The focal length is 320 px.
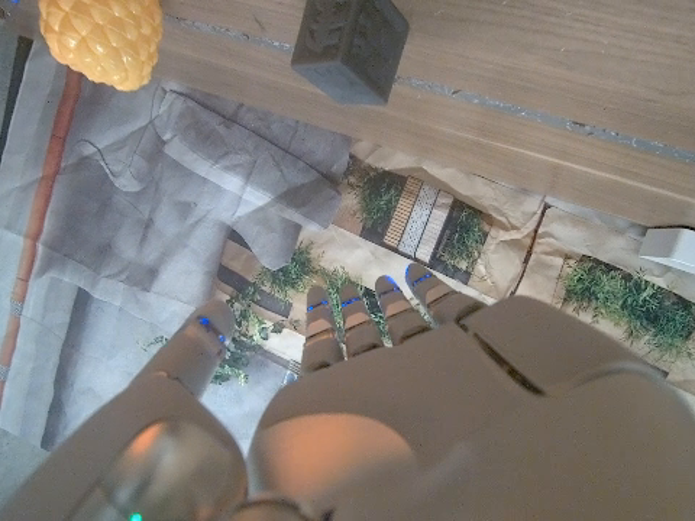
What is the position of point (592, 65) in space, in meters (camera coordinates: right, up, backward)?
(0.160, 0.116, -0.209)

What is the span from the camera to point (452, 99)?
0.319m

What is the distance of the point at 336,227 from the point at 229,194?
0.238m

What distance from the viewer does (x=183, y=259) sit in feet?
2.214

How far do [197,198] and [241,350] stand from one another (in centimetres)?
28.8

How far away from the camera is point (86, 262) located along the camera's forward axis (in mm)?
700

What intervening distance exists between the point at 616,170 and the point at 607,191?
0.280 feet

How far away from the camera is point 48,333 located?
2.409 ft

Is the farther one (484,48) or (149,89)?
(149,89)

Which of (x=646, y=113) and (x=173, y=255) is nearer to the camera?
(x=646, y=113)

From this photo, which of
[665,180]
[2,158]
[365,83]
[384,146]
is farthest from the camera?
[2,158]

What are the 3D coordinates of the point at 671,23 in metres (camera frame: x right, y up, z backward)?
(0.164, 0.110, -0.162)

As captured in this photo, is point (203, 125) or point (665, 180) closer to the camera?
point (665, 180)

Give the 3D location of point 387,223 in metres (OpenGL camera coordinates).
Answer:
(0.070, 0.059, -0.566)

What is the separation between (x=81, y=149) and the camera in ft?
2.332

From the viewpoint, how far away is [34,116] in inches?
28.41

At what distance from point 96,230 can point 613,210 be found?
37.29 inches

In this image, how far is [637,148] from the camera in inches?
11.22

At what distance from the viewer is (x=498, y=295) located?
53.2 centimetres

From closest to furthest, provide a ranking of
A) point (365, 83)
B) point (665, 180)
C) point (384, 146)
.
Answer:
point (365, 83), point (665, 180), point (384, 146)

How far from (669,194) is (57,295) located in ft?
3.504

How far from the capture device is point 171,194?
661mm

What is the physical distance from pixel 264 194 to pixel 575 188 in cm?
52.2
